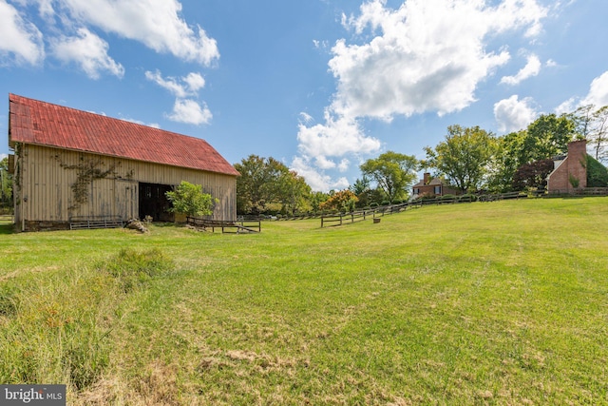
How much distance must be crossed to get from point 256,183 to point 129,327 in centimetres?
4210

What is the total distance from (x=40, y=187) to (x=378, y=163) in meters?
51.2

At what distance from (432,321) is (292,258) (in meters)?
4.70

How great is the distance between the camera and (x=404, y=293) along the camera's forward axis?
16.4 ft

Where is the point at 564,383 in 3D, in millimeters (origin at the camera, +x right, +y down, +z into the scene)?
(2703, 1871, 2664)

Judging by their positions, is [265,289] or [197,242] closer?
[265,289]

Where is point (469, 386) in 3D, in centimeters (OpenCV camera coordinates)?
(172, 190, 266)

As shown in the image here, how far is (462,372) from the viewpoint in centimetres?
285

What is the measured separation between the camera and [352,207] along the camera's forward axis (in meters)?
41.8

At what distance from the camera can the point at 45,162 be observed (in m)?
14.8

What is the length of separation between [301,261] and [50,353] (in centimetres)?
540

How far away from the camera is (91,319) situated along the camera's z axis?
143 inches

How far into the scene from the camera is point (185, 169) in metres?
20.8

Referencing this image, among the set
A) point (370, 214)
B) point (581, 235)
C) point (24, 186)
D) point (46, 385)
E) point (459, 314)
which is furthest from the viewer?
point (370, 214)

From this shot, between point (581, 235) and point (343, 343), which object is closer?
point (343, 343)

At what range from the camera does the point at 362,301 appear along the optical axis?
4648 millimetres

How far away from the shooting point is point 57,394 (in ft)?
7.97

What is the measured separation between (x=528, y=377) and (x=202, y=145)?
87.5ft

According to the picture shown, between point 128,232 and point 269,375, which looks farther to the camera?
point 128,232

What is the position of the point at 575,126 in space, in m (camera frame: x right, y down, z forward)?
(42.41, -11.88, 40.19)

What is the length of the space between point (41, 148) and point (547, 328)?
22.0 m

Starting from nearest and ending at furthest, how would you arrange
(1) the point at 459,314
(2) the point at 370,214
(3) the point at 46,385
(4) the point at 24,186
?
(3) the point at 46,385, (1) the point at 459,314, (4) the point at 24,186, (2) the point at 370,214

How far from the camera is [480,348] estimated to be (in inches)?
128
